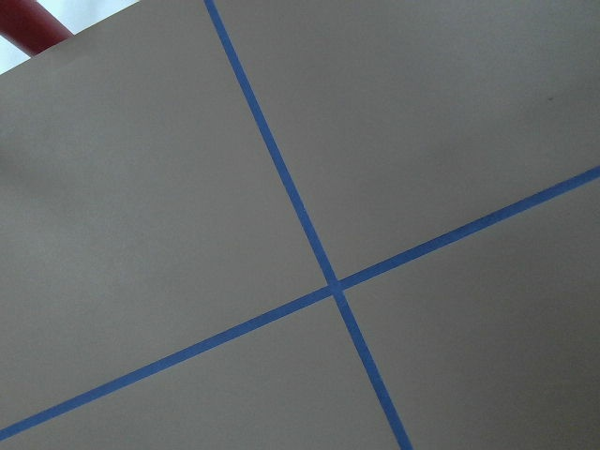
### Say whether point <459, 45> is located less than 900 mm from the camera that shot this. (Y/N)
Y

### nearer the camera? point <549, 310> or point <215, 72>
Point <549, 310>, by the look of it.

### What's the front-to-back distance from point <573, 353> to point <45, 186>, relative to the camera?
Around 115 mm, I think.

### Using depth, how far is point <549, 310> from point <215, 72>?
Close to 398 mm.

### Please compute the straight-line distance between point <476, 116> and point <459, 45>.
Roughly 77 mm in a straight line.

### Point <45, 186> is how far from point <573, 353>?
Approximately 542 mm.

